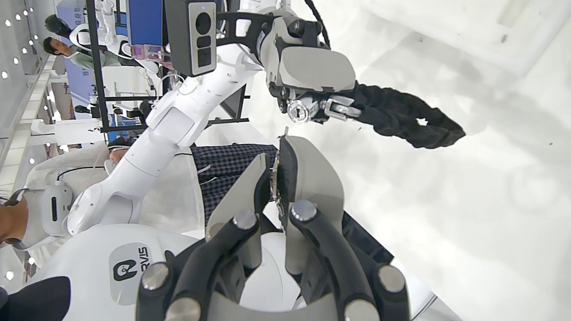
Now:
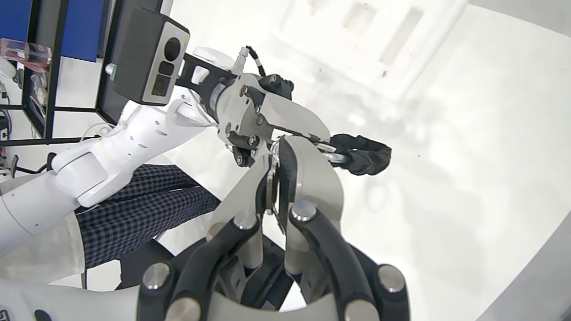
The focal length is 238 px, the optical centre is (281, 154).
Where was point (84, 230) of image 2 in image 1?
[206, 195]
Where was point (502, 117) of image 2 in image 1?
out of view
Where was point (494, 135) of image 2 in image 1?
out of view
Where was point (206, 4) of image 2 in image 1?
out of view
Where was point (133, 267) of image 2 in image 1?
hidden
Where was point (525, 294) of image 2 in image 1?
out of view
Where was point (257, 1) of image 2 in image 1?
out of view
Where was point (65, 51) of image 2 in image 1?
hidden
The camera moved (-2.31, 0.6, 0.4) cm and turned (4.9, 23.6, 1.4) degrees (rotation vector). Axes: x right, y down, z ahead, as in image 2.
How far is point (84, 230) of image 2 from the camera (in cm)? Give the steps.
Same point in image 1: (206, 195)
Lens distortion: too large to triangulate
Estimated depth: about 73.4 cm
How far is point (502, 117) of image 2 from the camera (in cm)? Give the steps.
Same point in image 1: out of view, so can't triangulate
Estimated depth: about 36.1 cm
